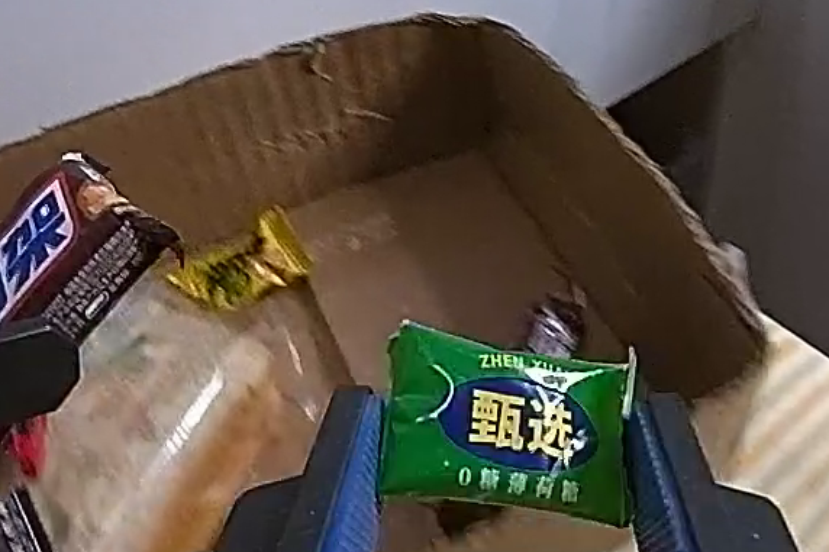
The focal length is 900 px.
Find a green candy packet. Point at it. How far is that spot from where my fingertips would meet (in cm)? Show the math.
Where the fingertips would meet: pixel (495, 439), depth ≈ 12.9 cm
Green candy packet: pixel (509, 423), depth ≈ 11.9 cm
Forward = object depth − fingertip depth = 11.9 − 12.9 = -1.0 cm
Right of the fingertips ≈ 0.2 cm
Down from the fingertips ≈ -0.5 cm
Distance = √(forward² + right² + down²) = √((-1.0)² + 0.2² + (-0.5)²) = 1.1 cm
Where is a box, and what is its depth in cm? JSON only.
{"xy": [636, 219], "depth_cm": 23.9}
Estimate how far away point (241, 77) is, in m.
0.277
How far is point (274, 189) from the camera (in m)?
0.299
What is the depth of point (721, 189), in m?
0.722
